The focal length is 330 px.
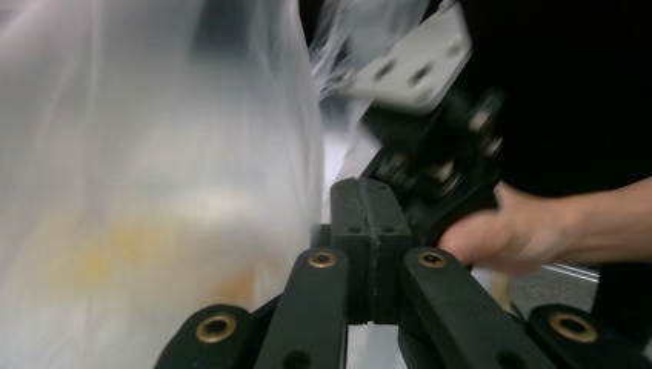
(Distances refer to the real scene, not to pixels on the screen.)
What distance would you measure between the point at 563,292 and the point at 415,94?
147.2 centimetres

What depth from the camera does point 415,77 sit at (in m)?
0.160

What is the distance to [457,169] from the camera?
16.9 centimetres

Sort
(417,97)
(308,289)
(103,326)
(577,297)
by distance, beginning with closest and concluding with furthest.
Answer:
(308,289)
(417,97)
(103,326)
(577,297)

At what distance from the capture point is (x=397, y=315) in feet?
0.259

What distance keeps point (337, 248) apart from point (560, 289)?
1.537m

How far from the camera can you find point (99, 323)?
0.280m

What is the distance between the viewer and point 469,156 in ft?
0.553

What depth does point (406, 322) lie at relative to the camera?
0.240 feet

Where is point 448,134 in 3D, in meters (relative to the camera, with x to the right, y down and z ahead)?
(0.063, -0.026, 0.172)

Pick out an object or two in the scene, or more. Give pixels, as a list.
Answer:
- hanging bag [154, 154]

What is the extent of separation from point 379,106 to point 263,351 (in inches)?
5.72

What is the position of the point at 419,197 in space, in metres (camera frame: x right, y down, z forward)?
(0.048, 0.007, 0.172)

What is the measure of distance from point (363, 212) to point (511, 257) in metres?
0.134

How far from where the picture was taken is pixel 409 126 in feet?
0.540

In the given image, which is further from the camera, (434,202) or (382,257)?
(434,202)

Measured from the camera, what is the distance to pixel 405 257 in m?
0.073
